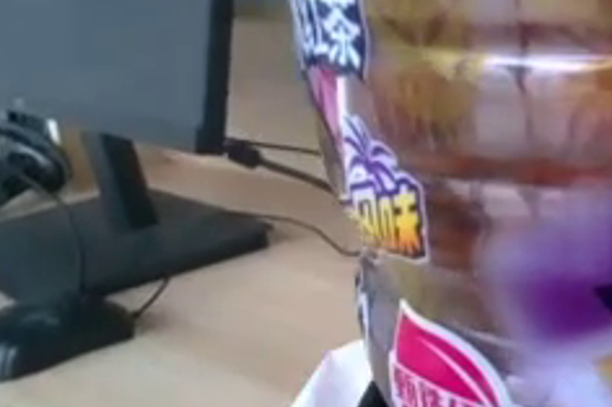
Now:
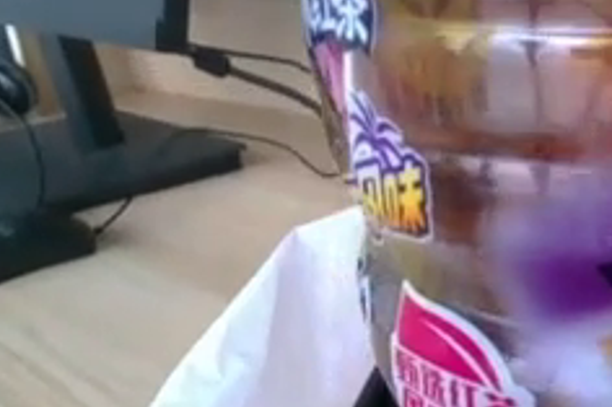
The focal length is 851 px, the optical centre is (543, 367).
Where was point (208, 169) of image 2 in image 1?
[237, 249]
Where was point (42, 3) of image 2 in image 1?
[88, 102]
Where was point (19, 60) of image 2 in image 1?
[56, 139]
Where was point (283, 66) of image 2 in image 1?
[310, 156]
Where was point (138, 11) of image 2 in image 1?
[180, 116]
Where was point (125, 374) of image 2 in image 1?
out of view
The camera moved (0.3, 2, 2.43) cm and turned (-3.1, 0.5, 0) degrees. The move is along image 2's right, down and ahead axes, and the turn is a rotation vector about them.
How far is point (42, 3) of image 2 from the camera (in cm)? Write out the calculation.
Match in image 1: (88, 102)
Lens distortion: small
Corrected for the turn = (88, 102) rotated by (3.1, -0.5, 0) degrees = (70, 49)
Parallax in y = 49 - 3 = 46 px
Pixels from centre = 49 - 367 = -318 px
Depth = (focal length × move down - pixels from centre × move ahead) / parallax = (851 × 2 - (-318) × 2.43) / 46 = (1702 - (-772.74)) / 46 = 2474.74 / 46 = 53.8 cm
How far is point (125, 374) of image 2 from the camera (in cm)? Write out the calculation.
Match in image 1: out of view, so can't triangulate
Depth ≈ 35.4 cm
